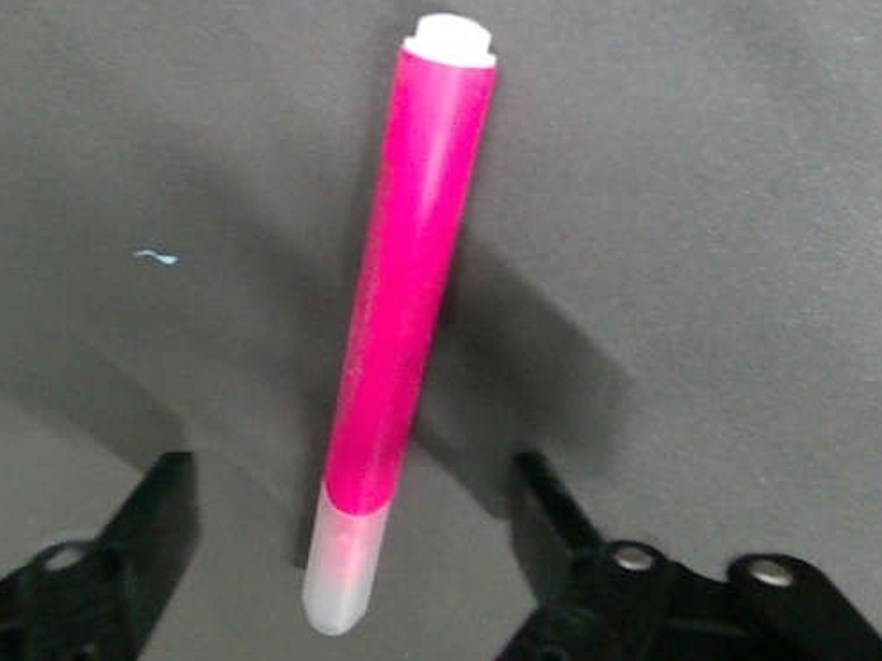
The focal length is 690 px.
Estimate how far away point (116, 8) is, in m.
0.12
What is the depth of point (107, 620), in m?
0.09
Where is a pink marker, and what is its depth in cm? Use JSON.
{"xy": [448, 68], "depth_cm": 10.5}
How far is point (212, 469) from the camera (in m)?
0.16
